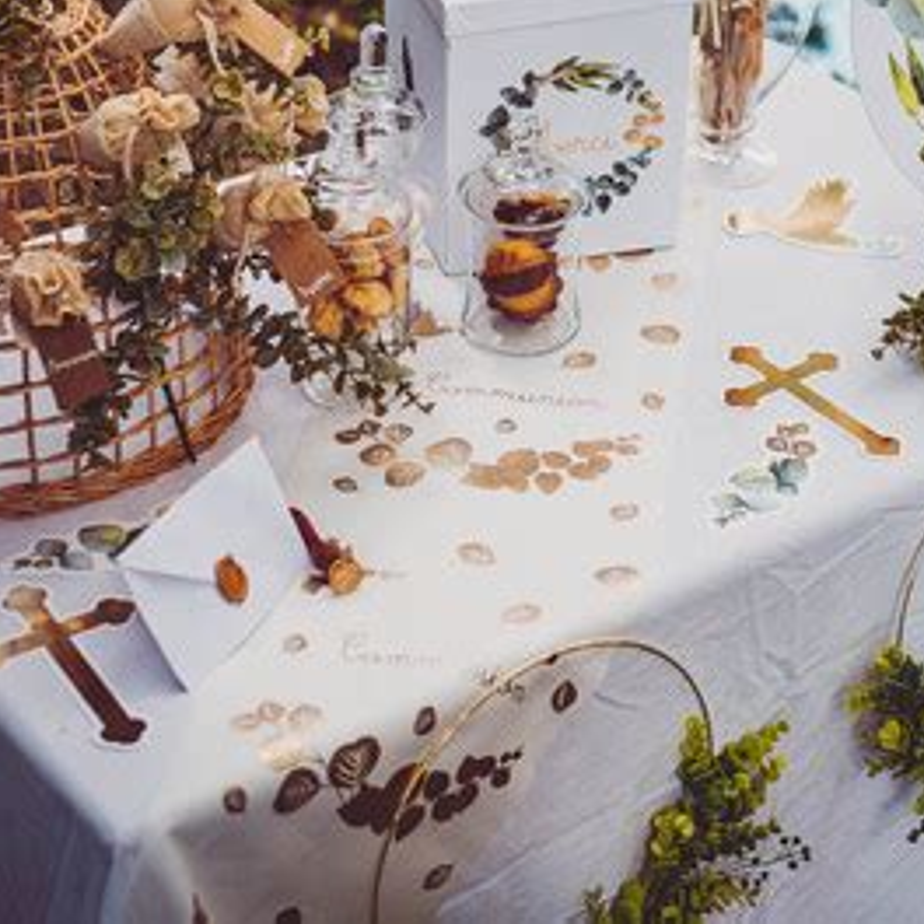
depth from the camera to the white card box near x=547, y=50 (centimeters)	193
